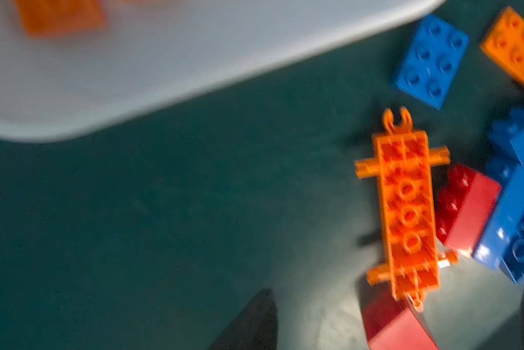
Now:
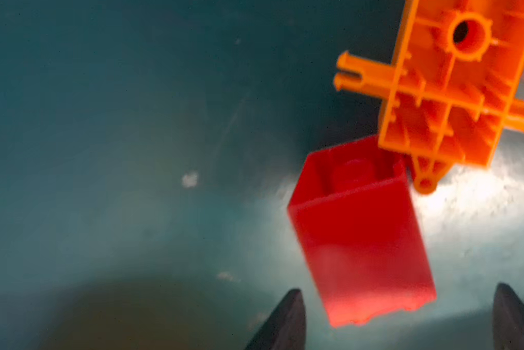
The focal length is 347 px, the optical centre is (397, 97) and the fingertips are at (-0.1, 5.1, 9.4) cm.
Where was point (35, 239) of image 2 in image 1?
out of view
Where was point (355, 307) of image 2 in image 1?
out of view
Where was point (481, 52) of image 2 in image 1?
[419, 245]
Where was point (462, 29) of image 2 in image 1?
[409, 239]
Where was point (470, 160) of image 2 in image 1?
[430, 287]
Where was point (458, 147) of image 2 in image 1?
[424, 283]
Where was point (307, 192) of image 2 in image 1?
[371, 332]
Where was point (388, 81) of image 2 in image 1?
[389, 271]
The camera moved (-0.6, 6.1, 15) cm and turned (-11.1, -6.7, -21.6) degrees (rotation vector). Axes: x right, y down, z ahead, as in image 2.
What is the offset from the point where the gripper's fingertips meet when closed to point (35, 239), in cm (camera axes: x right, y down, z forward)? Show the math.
Match in image 1: out of view, so can't triangulate
Depth ≈ 12.1 cm
Right of the camera ≈ -12.6 cm
Down from the camera ≈ 4.6 cm
From the fingertips = (right, down, depth) - fingertips = (-12.6, 4.6, 12.1) - (-0.1, 5.1, 9.4) = (-12.5, -0.5, 2.7) cm
Is that point where the fingertips would close? no
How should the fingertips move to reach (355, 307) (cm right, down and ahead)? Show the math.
Match in image 1: out of view, so can't triangulate
Depth ≈ 9.8 cm
Right of the camera ≈ -1.2 cm
Down from the camera ≈ 5.5 cm
From the fingertips = (right, down, depth) - fingertips = (-1.2, 5.5, 9.8) - (-0.1, 5.1, 9.4) = (-1.1, 0.4, 0.4) cm
Is that point where the fingertips would close? yes
